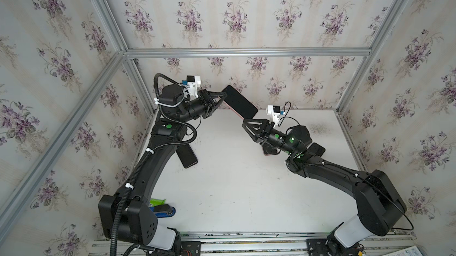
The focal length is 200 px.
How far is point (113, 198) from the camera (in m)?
0.413
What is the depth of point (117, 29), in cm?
87.7
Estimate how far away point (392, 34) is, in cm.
89.0
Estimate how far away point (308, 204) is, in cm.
86.8
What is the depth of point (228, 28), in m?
0.953
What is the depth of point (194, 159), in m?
0.987
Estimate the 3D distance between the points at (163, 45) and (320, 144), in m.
0.975
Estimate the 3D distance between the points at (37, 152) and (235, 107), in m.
0.594
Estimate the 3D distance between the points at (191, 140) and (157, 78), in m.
0.200
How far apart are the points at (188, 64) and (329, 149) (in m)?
0.894
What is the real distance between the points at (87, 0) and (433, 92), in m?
1.321
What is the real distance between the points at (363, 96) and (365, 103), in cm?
4.9
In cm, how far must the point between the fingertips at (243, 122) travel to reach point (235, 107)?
5.8
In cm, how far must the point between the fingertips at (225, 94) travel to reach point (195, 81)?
11.3
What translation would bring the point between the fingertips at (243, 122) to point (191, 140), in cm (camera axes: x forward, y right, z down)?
-15.6, -14.5, 5.5
